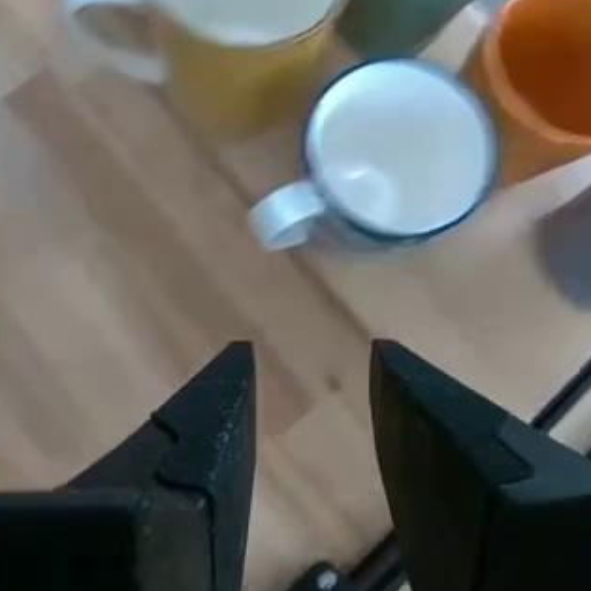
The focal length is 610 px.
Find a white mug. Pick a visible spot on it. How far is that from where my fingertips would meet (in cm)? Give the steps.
Where the fingertips would meet: pixel (319, 367), depth ≈ 10.9 cm
White mug: pixel (388, 153), depth ≈ 32.8 cm
Ahead = object depth - fingertip depth = 32.8 - 10.9 = 21.9 cm
Right of the fingertips ≈ 5.9 cm
Down from the fingertips ≈ -7.7 cm
Distance = √(ahead² + right² + down²) = √(21.9² + 5.9² + (-7.7)²) = 24.0 cm
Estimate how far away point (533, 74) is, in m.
0.358
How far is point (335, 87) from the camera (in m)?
0.269
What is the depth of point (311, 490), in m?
0.377
